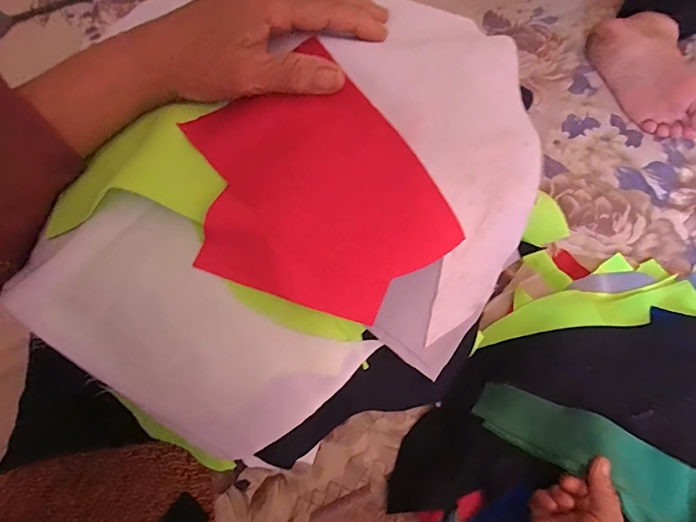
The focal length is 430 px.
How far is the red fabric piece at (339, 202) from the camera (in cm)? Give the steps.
Edge pixels: (204, 235), (465, 237)
Real size ≈ 14.5 cm
Apparent size = √((465 − 204)² + (237 − 235)²) = 261 px
Distance = focal length × real size / apparent size = 430 × 14.5 / 261 = 23.9 cm
